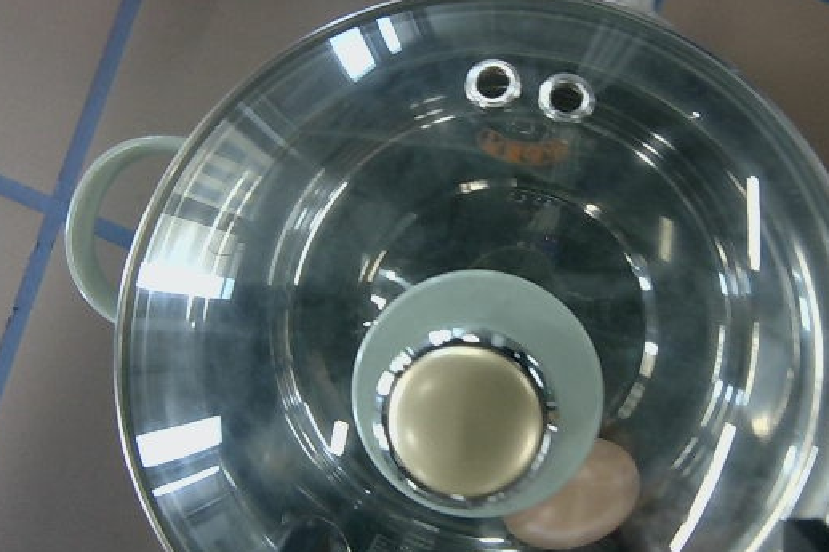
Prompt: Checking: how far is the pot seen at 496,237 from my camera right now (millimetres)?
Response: 318 mm

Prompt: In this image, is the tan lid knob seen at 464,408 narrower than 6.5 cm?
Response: yes

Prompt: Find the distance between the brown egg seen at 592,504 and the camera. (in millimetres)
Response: 295 mm

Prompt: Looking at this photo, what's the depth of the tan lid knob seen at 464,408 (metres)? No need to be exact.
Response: 0.17 m

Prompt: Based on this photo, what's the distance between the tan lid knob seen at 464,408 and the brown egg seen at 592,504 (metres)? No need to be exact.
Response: 0.15 m

